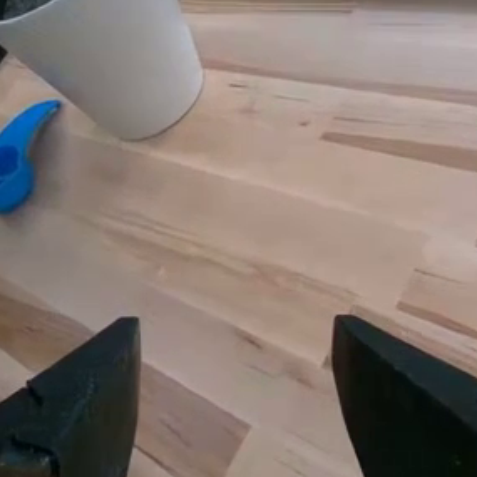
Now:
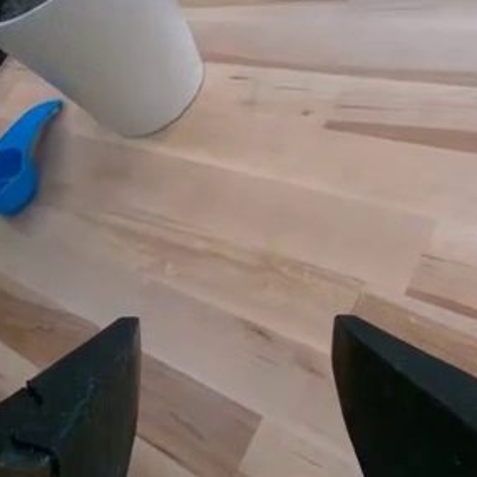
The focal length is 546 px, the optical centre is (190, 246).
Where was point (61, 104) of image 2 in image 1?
[59, 104]
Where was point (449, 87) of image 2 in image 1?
[447, 104]
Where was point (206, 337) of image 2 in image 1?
[197, 343]
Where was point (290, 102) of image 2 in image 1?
[289, 112]
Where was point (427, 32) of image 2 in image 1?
[427, 49]
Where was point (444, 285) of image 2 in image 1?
[435, 300]
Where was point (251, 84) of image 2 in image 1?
[251, 92]
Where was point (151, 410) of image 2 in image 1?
[139, 415]
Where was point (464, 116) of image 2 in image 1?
[461, 133]
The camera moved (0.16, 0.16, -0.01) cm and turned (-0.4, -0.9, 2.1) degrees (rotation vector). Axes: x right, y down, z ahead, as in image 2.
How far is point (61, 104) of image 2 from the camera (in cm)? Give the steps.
Match in image 1: (59, 104)
Lens distortion: small
Corrected for the turn = (59, 104) rotated by (0.4, 0.9, -2.1) degrees = (63, 105)
Disparity in x = 63 - 61 = 2 px, too small to triangulate
Estimated depth ≈ 50.3 cm
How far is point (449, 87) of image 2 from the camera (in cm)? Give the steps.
Match in image 1: (447, 104)
Lens distortion: small
Corrected for the turn = (447, 104) rotated by (0.4, 0.9, -2.1) degrees = (453, 89)
Disparity in x = 453 - 449 = 4 px, too small to triangulate
Estimated depth ≈ 32.5 cm
